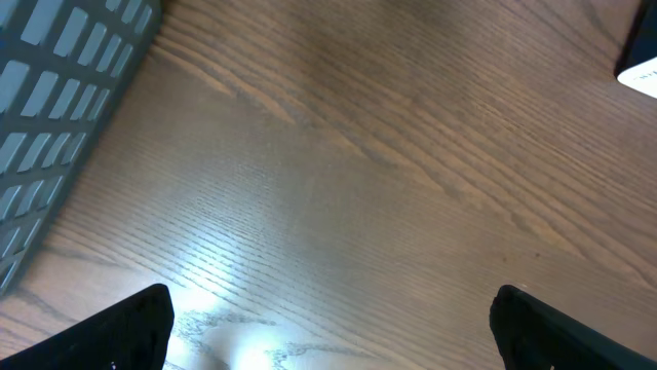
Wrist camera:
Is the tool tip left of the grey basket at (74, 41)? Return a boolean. false
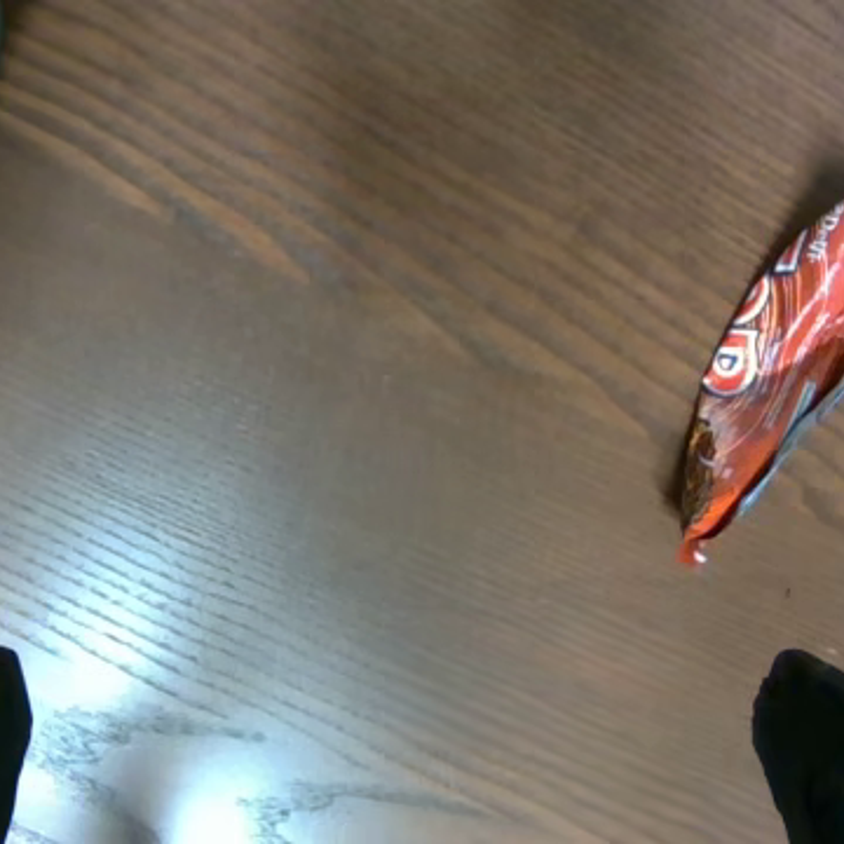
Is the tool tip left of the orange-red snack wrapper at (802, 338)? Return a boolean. true
